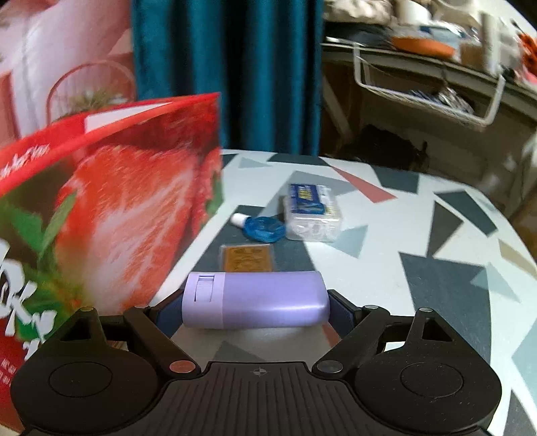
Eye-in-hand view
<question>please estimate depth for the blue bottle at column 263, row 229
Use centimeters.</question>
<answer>~23.6 cm</answer>
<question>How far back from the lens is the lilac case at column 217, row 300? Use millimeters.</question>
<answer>~117 mm</answer>
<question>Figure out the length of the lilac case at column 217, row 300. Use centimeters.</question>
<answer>~7.2 cm</answer>
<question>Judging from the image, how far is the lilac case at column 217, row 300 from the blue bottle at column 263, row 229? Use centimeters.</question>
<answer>~12.7 cm</answer>
